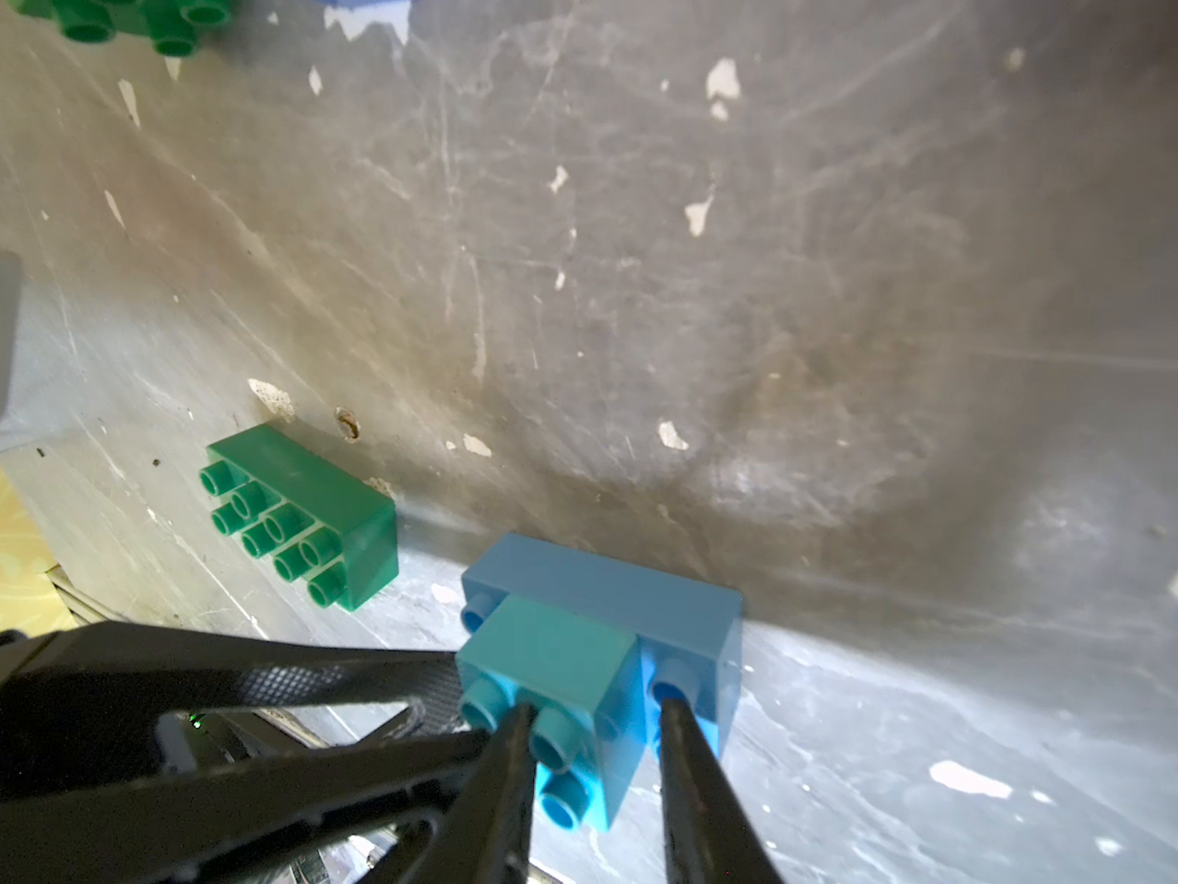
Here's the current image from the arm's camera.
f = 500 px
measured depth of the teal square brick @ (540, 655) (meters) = 0.09
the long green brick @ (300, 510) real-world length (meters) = 0.06
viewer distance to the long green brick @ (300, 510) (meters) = 0.14
